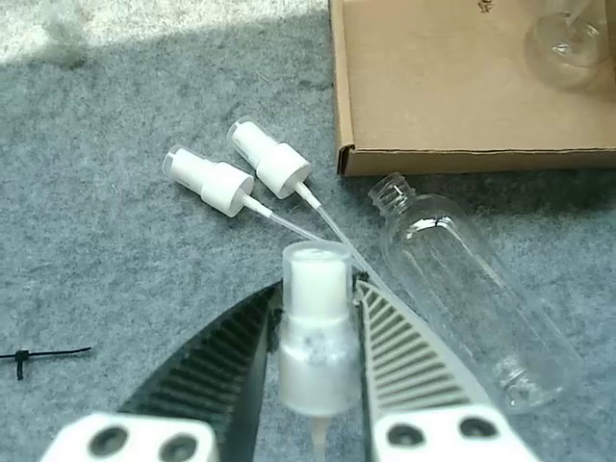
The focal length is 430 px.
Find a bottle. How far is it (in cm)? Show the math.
Location: (497, 326)
Opposite edges: (375, 185), (554, 397)
Size in pixels = √((554 - 375)² + (397 - 185)²) = 277 px
Physical size ≈ 13.1 cm
Distance from the camera = focal length · physical size / size in pixels = 430 · 13.1 / 277 = 20.3 cm
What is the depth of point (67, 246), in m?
0.226
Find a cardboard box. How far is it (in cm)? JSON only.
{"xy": [439, 95], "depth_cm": 22.6}
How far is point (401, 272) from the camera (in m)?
0.216
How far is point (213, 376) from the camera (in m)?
0.095
